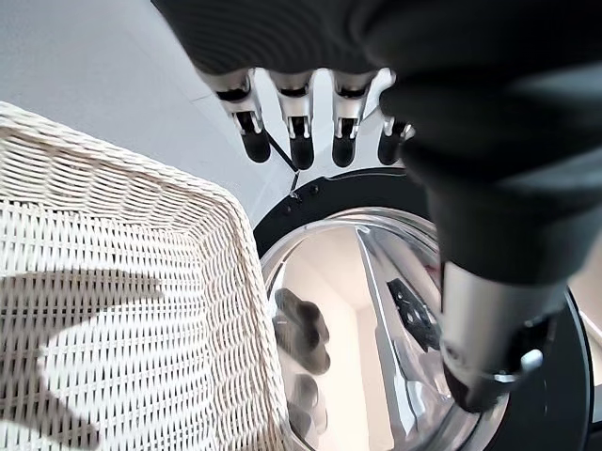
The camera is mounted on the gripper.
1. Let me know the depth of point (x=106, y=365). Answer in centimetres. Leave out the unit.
23.3
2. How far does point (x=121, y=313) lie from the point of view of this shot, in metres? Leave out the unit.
0.254
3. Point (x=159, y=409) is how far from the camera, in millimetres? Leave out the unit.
254
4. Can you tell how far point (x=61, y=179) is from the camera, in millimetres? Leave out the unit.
216
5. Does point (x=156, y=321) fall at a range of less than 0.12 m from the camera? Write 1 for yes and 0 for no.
0
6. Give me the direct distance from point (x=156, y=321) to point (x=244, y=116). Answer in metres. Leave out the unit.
0.218
